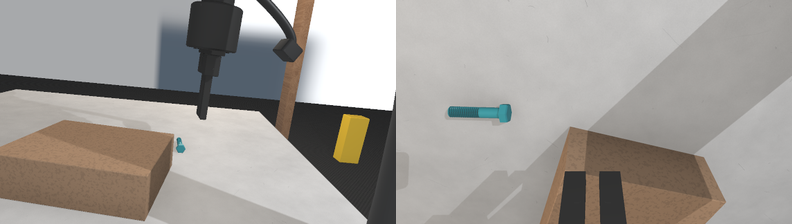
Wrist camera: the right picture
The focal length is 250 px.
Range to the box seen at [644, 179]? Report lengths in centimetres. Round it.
Approximately 22 centimetres.
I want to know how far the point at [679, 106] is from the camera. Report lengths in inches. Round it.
Close to 9 inches.
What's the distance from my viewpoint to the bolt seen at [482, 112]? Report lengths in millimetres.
Depth: 220 millimetres.
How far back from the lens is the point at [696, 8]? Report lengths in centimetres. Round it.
Close to 18 centimetres.
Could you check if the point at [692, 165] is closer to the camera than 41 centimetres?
yes
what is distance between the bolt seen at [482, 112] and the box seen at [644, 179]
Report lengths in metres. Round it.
That's roughly 0.15 metres.
